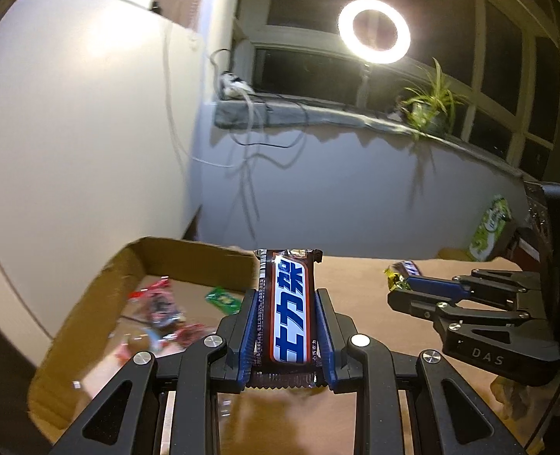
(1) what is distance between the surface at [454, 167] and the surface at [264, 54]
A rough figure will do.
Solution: About 115 centimetres apart.
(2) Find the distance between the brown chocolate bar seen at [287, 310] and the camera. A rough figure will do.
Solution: Roughly 10 centimetres.
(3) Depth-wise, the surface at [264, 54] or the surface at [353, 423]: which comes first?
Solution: Should be the surface at [353, 423].
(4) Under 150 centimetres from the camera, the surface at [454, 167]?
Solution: Yes
